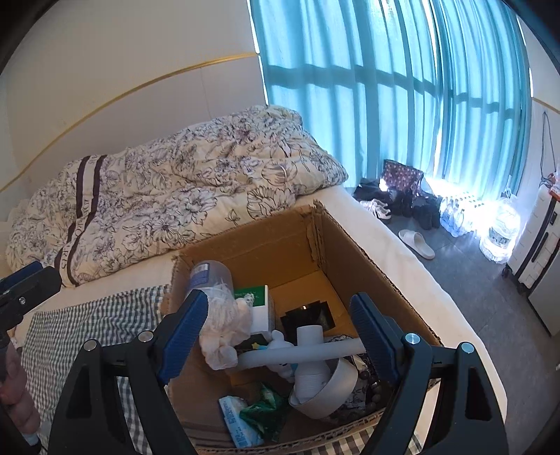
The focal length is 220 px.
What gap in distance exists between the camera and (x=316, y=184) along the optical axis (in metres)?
0.580

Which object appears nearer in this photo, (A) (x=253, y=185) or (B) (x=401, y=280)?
(B) (x=401, y=280)

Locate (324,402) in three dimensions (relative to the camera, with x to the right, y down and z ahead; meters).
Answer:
(0.043, 0.162, 0.160)

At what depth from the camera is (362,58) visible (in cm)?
103.4

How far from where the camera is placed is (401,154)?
1.593 m

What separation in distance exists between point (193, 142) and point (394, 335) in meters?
0.795

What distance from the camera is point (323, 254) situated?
1.134 feet

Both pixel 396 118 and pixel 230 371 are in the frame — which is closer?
pixel 230 371

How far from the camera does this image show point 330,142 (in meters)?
1.366

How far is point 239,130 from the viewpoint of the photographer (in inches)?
26.34

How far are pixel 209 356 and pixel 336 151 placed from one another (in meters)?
1.487

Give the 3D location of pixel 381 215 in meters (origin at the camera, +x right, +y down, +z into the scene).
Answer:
(0.707, -0.141, 1.390)

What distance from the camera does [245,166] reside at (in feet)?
1.868

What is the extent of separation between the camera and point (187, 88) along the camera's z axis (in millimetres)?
899

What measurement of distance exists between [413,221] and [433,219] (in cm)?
16.2

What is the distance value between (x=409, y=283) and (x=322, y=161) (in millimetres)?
405

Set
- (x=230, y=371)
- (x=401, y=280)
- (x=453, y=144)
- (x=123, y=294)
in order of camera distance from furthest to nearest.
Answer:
(x=453, y=144) → (x=123, y=294) → (x=401, y=280) → (x=230, y=371)
